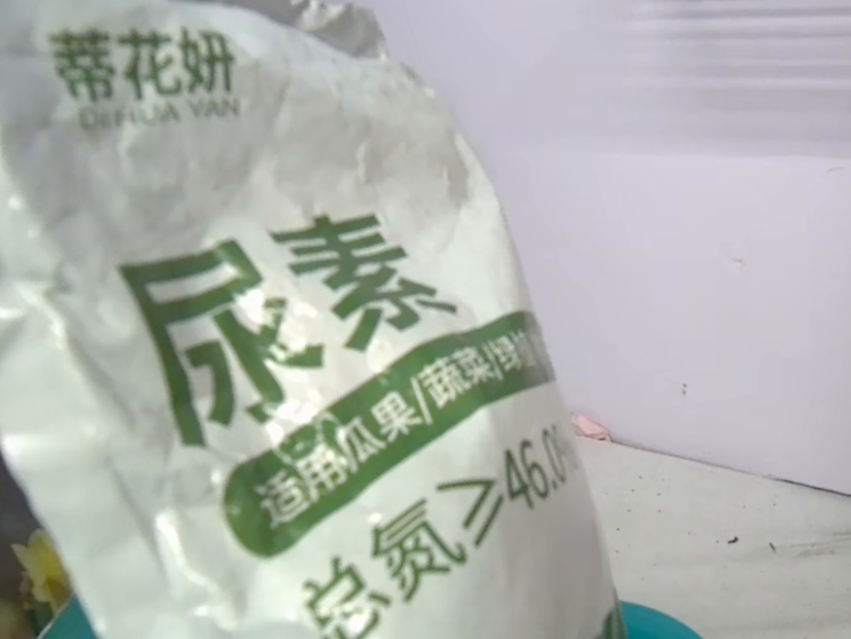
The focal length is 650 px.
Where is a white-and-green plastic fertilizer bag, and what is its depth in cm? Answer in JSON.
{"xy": [184, 201], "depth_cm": 6.9}
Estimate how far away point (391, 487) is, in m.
0.072
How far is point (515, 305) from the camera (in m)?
0.095
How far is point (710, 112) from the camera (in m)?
0.373
